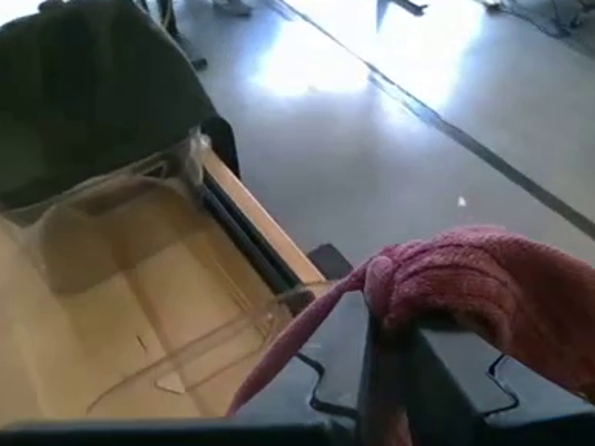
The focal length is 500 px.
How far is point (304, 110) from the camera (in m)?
2.207
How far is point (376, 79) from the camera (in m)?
2.424
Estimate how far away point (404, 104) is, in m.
2.282
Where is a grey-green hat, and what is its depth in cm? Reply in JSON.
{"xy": [74, 96], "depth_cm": 35.4}
